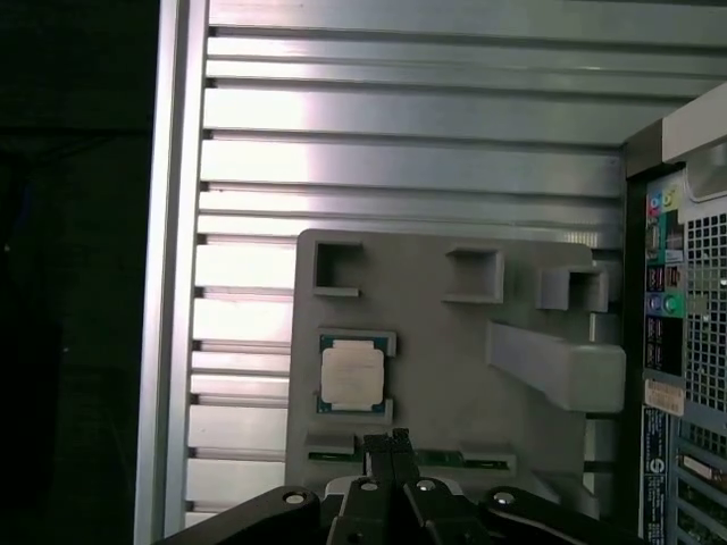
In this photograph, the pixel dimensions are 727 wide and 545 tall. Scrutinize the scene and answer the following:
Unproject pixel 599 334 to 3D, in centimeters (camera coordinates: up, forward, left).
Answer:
(-4.3, 33.6, -17.8)

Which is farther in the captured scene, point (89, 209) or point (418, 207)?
point (89, 209)

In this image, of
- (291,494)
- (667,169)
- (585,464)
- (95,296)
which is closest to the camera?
(291,494)

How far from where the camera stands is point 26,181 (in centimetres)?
117.5

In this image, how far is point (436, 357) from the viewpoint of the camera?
1.080ft

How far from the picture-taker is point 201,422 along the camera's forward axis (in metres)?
0.335

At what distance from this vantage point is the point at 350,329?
32.1cm

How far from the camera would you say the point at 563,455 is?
328 millimetres

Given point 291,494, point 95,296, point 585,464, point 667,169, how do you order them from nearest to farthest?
point 291,494
point 667,169
point 585,464
point 95,296

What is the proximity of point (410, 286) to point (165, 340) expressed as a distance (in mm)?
188

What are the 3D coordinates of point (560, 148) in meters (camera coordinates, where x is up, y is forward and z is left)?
(0.098, 0.341, -0.152)

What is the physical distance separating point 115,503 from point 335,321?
118.7 centimetres

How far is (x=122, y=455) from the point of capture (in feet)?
3.839

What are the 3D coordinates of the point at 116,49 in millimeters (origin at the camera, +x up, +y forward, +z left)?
(606, 1184, 650)

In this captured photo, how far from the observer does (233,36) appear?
1.129ft

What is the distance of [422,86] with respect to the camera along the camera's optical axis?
1.122 ft

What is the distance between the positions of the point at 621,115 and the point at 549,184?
78mm

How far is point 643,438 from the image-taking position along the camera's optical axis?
1.040 feet

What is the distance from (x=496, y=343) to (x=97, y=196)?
119.9cm

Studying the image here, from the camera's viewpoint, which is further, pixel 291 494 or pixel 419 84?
pixel 419 84

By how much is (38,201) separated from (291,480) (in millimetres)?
1219

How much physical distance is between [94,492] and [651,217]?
1.383 metres

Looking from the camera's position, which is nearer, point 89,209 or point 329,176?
point 329,176
